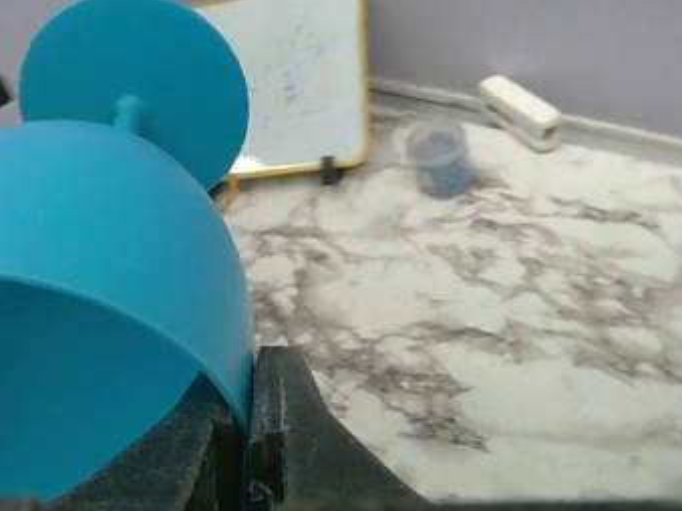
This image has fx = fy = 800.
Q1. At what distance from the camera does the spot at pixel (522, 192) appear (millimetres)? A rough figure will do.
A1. Roughly 766 mm.

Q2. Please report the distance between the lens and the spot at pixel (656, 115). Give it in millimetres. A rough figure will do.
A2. Depth: 760 mm.

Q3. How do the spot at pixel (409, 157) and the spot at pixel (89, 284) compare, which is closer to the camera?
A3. The spot at pixel (89, 284) is closer.

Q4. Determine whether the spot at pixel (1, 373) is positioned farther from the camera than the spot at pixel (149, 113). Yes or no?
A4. No

